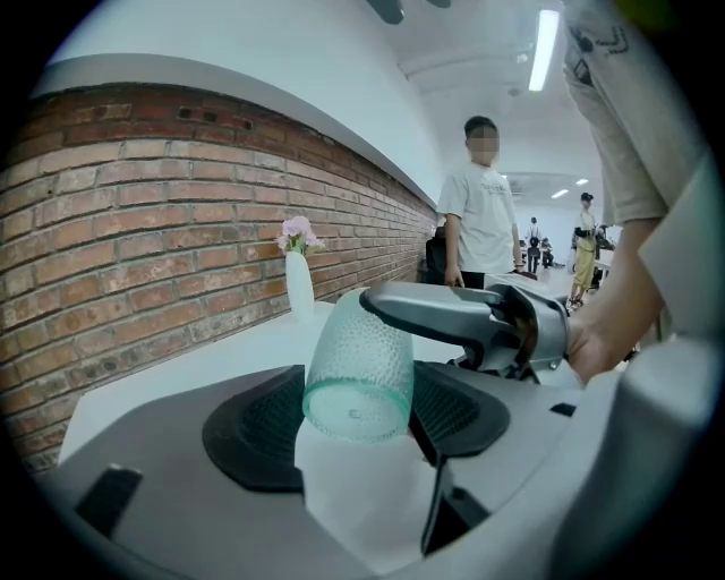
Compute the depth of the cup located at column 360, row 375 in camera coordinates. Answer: About 7.0cm
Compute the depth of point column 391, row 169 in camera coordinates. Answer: About 90.5cm
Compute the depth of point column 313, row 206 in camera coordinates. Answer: About 59.7cm
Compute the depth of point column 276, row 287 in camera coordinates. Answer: About 51.1cm
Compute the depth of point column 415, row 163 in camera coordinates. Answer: About 109.8cm
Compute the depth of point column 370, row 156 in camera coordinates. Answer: About 74.7cm
